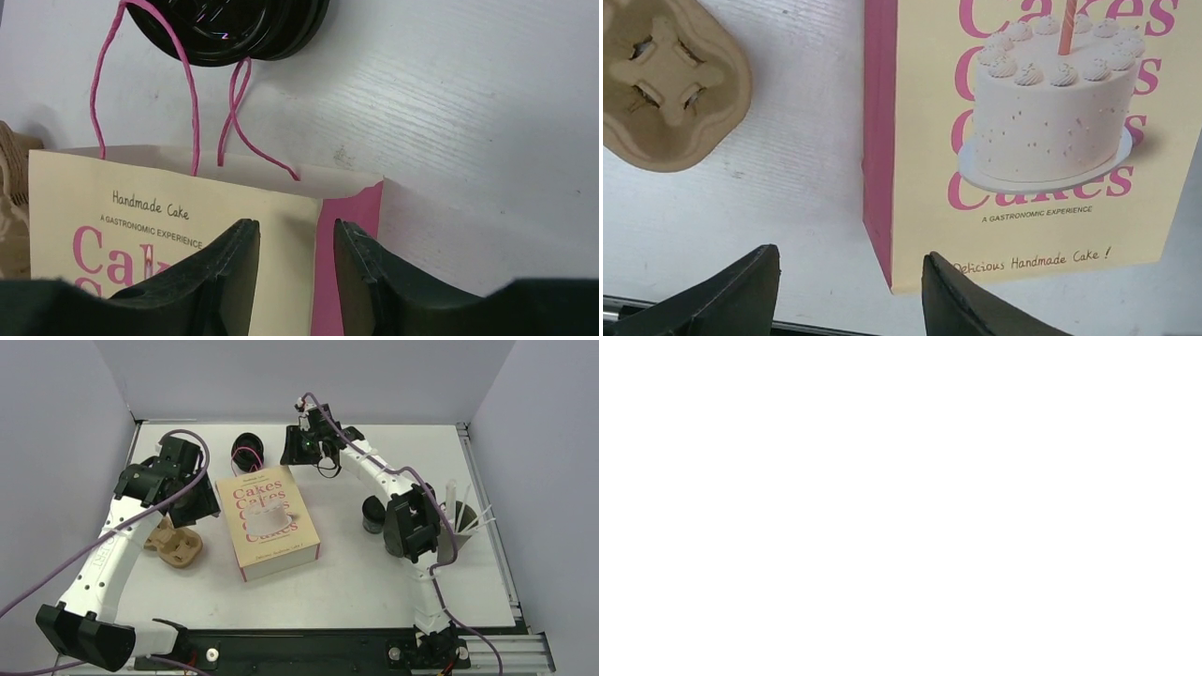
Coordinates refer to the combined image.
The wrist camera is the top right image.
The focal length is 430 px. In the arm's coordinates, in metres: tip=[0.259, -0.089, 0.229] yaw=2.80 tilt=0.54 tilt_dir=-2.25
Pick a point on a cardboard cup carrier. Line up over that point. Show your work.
Cardboard cup carrier: pixel (625, 50)
Spot straight below the gripper: (808, 130)
Offset right in the picture ≈ -0.118 m
Offset up in the picture ≈ 0.063 m
Picture right, in the arm's axes = (cos(yaw), sin(yaw)) = (cos(2.80), sin(2.80)) = (-0.942, 0.335)
Picture up, in the arm's axes = (-sin(yaw), cos(yaw)) = (-0.335, -0.942)
Move = offset right × picture right + offset up × picture up = -0.118 × (-0.942, 0.335) + 0.063 × (-0.335, -0.942) = (0.090, -0.099) m
Goal = tip + move = (0.259, -0.089) + (0.090, -0.099) = (0.349, -0.188) m
Distance to move = √(0.090² + (-0.099)²) = 0.134 m
Lined up already (within 0.02 m)? 0.134 ≥ 0.02, so no
